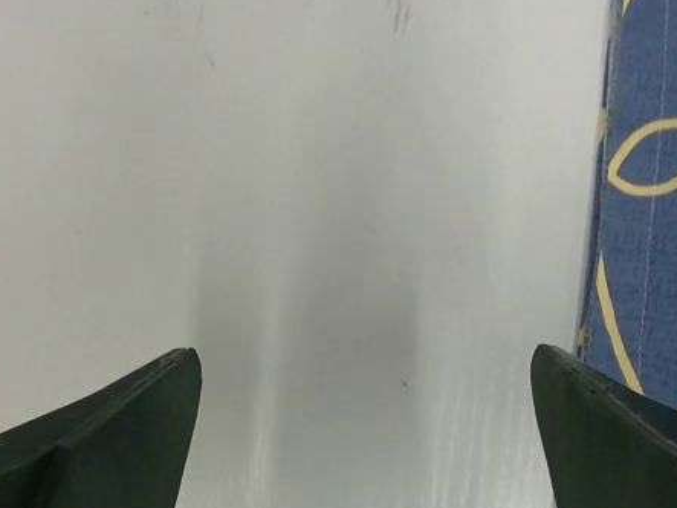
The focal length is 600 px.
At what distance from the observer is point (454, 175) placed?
226mm

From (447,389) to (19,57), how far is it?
22.1 cm

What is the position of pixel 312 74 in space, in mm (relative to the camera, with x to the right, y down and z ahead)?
(-10, -71, 241)

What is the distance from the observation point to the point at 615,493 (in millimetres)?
96

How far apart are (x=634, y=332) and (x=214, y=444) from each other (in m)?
0.158

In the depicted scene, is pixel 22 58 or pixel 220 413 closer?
pixel 220 413

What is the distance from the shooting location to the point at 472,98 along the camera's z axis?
0.231m

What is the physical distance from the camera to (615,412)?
0.096 m

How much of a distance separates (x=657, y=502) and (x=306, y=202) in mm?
170

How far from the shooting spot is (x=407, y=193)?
22.7 cm

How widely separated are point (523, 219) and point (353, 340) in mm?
77

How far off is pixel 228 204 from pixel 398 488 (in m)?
0.124

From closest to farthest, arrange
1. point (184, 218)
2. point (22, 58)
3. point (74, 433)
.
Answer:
point (74, 433) → point (184, 218) → point (22, 58)

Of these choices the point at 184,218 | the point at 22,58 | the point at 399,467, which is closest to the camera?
the point at 399,467

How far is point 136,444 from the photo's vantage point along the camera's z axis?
0.358 ft

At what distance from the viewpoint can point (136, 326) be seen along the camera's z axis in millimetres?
230

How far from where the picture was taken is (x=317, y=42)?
0.243m

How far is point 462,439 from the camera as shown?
0.208 metres

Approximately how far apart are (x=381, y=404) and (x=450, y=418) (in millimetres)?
25

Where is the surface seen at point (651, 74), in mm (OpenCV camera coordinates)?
(119, -68, 225)

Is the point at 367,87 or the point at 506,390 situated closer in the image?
the point at 506,390

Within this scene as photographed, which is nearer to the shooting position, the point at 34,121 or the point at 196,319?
the point at 196,319

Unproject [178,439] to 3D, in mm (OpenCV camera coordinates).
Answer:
(-36, 41, 132)
